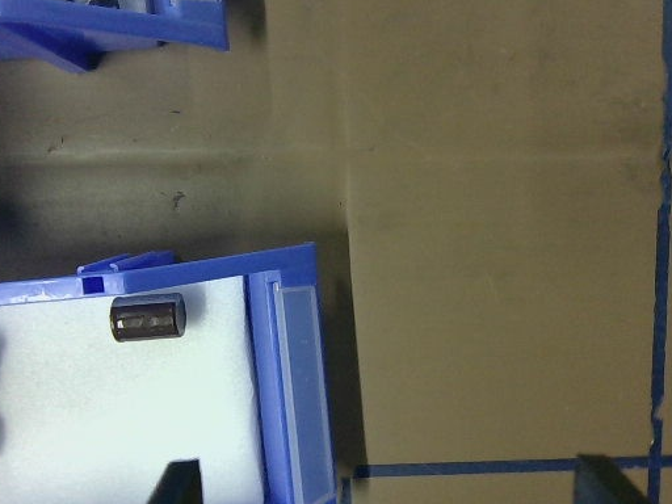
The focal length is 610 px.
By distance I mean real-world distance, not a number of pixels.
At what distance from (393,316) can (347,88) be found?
0.17 meters

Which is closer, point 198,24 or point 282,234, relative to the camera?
point 198,24

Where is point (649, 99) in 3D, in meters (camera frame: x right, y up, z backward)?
(0.223, 0.109, -0.429)

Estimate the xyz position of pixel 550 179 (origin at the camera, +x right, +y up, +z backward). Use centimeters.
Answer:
(15.5, 5.3, -43.6)

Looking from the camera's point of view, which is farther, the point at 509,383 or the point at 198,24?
the point at 509,383

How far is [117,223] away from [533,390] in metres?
0.33

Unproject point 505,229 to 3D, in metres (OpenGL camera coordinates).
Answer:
(0.124, 0.017, -0.441)

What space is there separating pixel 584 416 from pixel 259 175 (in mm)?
304

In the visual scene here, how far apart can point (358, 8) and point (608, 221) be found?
23.5cm

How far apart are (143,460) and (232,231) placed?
0.17 meters

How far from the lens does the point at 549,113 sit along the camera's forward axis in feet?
1.41

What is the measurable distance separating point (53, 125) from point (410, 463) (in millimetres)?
361

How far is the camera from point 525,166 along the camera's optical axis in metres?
0.43

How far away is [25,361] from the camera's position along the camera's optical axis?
15.88 inches

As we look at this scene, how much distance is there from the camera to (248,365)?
404mm

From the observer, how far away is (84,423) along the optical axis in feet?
1.34

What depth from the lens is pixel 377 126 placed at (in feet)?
1.42

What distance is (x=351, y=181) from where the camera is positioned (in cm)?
43.6

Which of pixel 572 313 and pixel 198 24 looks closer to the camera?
pixel 198 24

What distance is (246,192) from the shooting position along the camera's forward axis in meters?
0.44

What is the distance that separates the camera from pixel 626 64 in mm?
426
